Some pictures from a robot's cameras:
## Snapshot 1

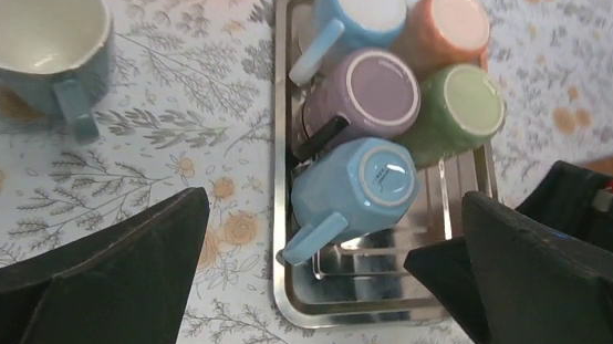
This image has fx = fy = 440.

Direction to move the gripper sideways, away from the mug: right.
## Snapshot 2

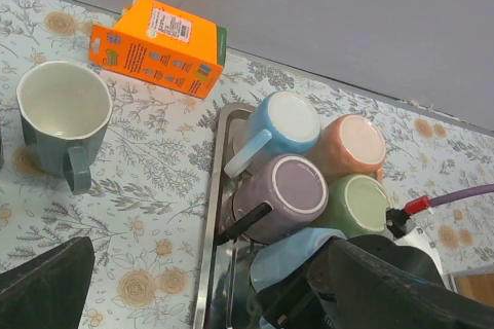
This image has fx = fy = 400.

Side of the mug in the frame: left.
